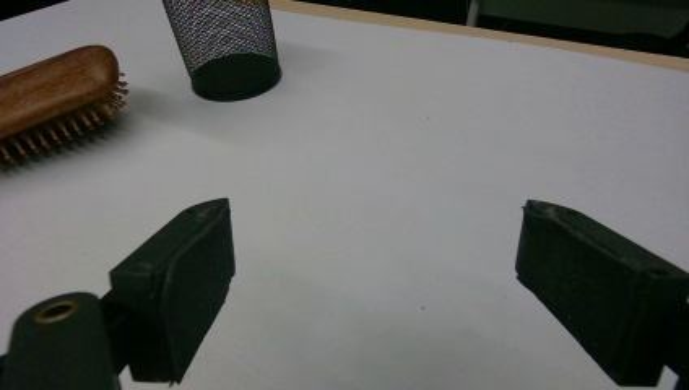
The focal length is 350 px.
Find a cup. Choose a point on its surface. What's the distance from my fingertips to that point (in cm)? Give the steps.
Where the fingertips would meet: pixel (371, 214), depth ≈ 11.2 cm
Cup: pixel (223, 44), depth ≈ 27.2 cm
Forward = object depth − fingertip depth = 27.2 − 11.2 = 16.0 cm
Right of the fingertips ≈ -10.2 cm
Down from the fingertips ≈ -12.2 cm
Straight-line distance = √(forward² + right² + down²) = √(16.0² + (-10.2)² + (-12.2)²) = 22.6 cm
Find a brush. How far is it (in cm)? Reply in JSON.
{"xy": [52, 90], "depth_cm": 24.1}
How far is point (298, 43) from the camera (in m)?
0.39
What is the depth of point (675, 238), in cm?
18.7
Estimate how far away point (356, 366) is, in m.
0.15
